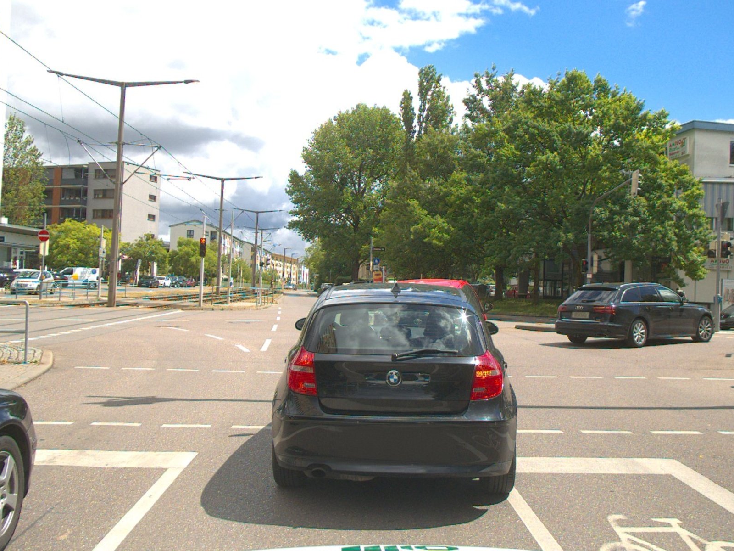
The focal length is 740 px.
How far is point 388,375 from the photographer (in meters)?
4.69

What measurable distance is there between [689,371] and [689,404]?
3.73 meters

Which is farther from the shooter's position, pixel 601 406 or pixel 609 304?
pixel 609 304

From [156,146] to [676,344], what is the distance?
937 inches

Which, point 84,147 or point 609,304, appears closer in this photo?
point 609,304

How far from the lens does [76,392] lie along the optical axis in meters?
9.23

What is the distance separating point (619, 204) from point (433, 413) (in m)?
32.8

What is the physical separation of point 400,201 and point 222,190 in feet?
57.5

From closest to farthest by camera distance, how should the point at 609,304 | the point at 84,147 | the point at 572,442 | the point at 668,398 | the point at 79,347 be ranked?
the point at 572,442 < the point at 668,398 < the point at 79,347 < the point at 609,304 < the point at 84,147

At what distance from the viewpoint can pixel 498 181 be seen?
38.4m

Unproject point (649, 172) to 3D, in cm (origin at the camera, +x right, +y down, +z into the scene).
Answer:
(1445, -501, 3800)

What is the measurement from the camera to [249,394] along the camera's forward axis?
370 inches

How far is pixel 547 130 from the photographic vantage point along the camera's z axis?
3696cm

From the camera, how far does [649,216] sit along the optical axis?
37.1 meters

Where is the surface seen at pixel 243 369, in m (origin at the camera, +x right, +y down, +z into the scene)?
(-1.93, 1.41, 11.60)

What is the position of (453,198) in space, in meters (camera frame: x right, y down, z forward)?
(5.38, -4.58, 46.01)

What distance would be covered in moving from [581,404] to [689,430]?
159 cm

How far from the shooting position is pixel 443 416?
4601 mm

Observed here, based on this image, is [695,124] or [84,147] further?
[695,124]

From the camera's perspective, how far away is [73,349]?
1386cm

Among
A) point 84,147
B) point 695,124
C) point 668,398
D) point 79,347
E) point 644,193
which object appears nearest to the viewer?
point 668,398

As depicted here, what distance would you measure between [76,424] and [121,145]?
1089 inches

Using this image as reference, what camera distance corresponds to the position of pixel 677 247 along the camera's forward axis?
35236mm
